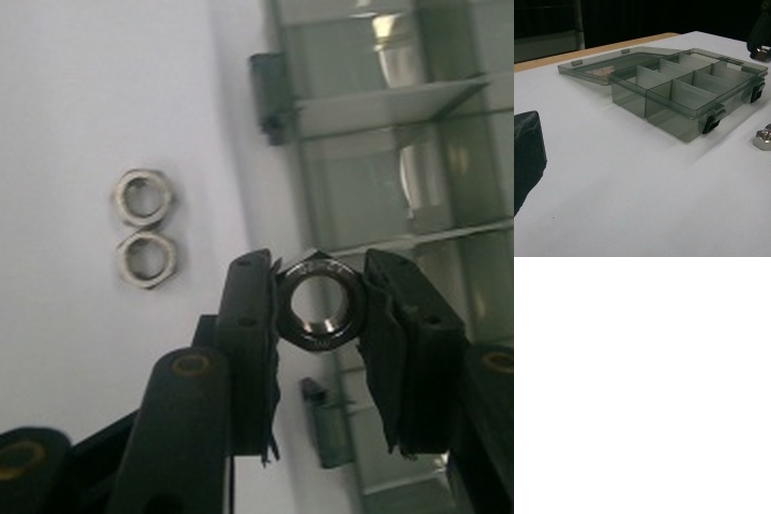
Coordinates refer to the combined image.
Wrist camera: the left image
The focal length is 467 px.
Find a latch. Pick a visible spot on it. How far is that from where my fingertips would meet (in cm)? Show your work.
Where the fingertips would meet: pixel (314, 283), depth ≈ 11.2 cm
Latch: pixel (273, 82), depth ≈ 15.4 cm
Ahead = object depth − fingertip depth = 15.4 − 11.2 = 4.2 cm
Right of the fingertips ≈ -1.0 cm
Down from the fingertips ≈ -6.4 cm
Distance = √(ahead² + right² + down²) = √(4.2² + (-1.0)² + (-6.4)²) = 7.7 cm
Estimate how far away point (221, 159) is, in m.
0.187
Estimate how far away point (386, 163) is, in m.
0.191
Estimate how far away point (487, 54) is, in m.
0.196
